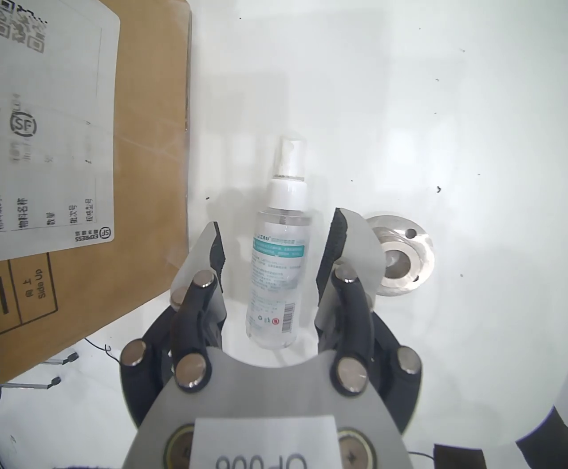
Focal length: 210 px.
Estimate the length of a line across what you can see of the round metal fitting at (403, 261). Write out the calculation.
Actual size ≈ 5.1 cm
Edges: (397, 216), (408, 291)
Size in the image = √((408 − 397)² + (291 − 216)²) = 76 px
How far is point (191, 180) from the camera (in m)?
0.186
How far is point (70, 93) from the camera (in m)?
0.094
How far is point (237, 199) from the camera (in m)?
0.176
